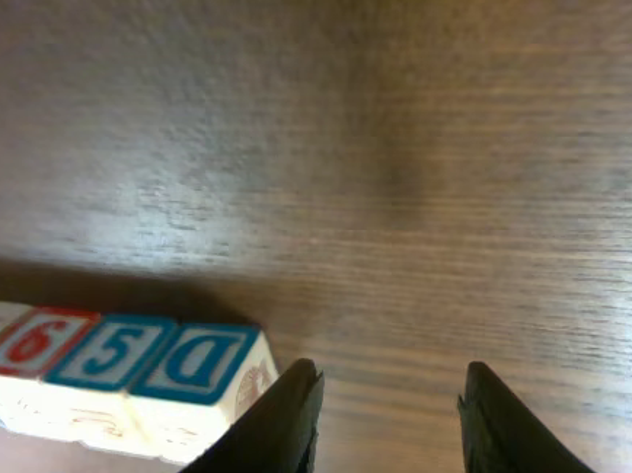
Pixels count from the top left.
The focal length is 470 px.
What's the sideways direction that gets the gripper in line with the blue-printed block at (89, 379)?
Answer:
left
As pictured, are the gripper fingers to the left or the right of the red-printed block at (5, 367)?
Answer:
right
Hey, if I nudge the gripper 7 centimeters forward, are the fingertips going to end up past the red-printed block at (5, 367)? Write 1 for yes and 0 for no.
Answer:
1
